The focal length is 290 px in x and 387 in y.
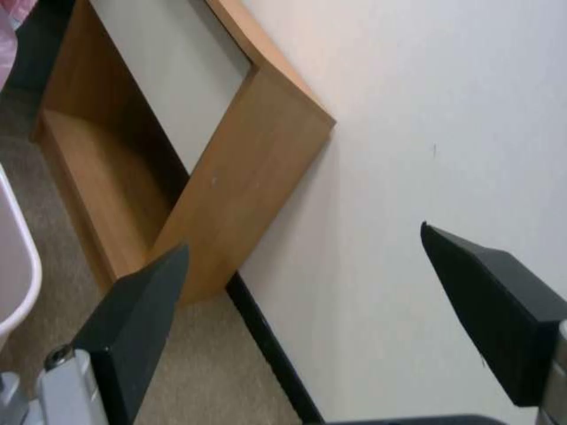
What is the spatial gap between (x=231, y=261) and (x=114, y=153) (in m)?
0.336

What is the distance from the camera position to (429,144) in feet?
1.884

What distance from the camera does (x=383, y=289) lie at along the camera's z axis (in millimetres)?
623

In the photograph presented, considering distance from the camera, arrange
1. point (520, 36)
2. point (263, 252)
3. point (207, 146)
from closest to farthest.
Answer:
point (207, 146) → point (520, 36) → point (263, 252)

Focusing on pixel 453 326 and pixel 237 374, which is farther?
pixel 237 374

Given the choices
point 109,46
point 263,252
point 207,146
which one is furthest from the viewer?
point 263,252

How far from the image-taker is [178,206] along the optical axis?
430mm

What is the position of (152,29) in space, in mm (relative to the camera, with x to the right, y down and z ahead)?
(-203, -214, 442)

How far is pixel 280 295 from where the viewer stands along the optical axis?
74.2 cm

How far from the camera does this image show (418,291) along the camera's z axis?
591mm

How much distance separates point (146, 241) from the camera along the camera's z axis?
1.944 feet

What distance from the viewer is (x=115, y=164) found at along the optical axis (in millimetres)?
657

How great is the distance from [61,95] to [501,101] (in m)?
0.872

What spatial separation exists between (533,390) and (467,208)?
55.7 centimetres

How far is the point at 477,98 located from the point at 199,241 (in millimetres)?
558

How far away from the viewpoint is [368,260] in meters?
0.636

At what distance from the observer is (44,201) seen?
55.4 cm

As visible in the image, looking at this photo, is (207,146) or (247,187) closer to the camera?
(207,146)

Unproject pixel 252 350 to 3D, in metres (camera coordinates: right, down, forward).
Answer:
(-0.081, 0.267, 0.747)

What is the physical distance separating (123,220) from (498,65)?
753 mm

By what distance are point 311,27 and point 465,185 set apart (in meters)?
0.426

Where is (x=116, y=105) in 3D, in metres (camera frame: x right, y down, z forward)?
(-0.409, -0.198, 0.697)

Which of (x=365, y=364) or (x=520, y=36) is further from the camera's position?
(x=365, y=364)
